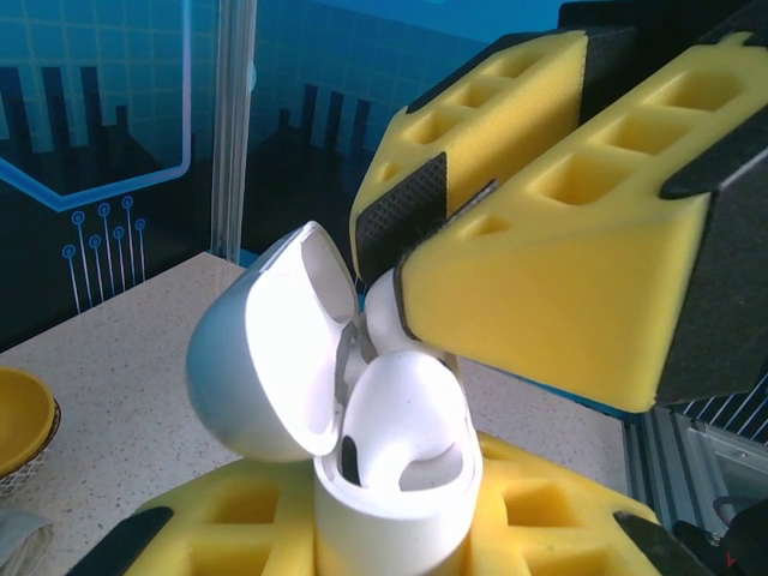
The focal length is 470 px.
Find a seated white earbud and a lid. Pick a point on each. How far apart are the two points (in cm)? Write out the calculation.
Seated white earbud: pixel (406, 408), depth: about 5.7 cm
Lid: pixel (262, 375), depth: about 4.5 cm
Difference across the image: about 1.6 cm
Depth difference = 5.7 - 4.5 = 1.2 cm
Total distance = sqrt(difference across the image^2 + depth difference^2) = sqrt(1.6^2 + 1.2^2) = 2.0 cm
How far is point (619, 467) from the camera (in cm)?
56.5
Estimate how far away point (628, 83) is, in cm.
10.1
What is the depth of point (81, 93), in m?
0.51
